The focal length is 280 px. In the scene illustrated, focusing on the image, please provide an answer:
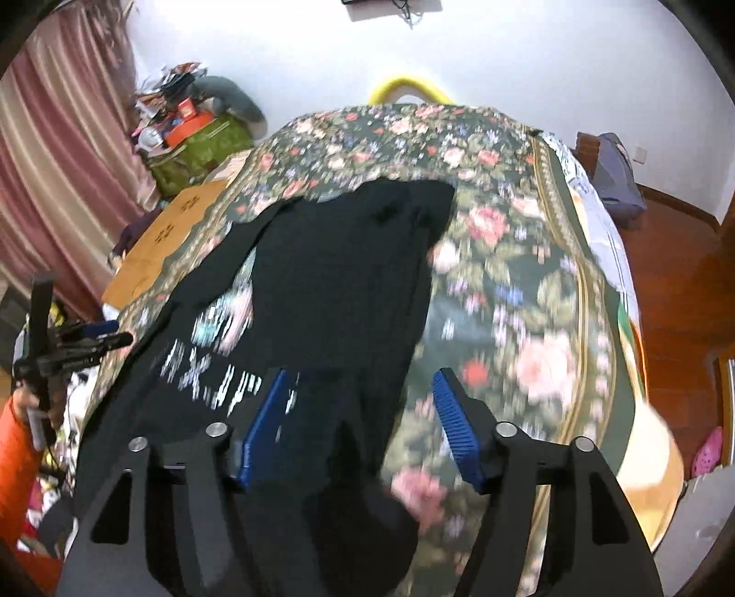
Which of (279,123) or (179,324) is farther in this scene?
(279,123)

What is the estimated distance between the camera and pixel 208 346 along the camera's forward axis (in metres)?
0.243

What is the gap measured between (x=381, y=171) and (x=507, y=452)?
44.3cm

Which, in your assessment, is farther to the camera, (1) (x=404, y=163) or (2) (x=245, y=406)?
(1) (x=404, y=163)

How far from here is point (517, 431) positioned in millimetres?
70

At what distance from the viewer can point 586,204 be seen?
33.2cm

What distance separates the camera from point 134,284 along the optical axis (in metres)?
0.586

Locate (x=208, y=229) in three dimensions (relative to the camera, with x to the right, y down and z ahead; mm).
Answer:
(-327, -164, 545)

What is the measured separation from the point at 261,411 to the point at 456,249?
0.768 ft

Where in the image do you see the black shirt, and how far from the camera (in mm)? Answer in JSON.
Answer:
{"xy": [339, 284], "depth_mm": 242}

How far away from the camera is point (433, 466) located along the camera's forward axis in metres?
0.180

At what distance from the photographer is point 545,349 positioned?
180mm

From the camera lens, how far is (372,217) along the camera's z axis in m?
0.280

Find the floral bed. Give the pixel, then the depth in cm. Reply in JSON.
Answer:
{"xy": [514, 294], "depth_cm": 21.5}

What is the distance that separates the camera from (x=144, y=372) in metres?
0.231

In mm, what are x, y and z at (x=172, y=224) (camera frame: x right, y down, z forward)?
(-560, -242, 704)

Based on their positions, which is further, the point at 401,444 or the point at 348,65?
the point at 348,65

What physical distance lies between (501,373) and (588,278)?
12.4 centimetres

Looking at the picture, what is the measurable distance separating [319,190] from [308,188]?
0.039 m
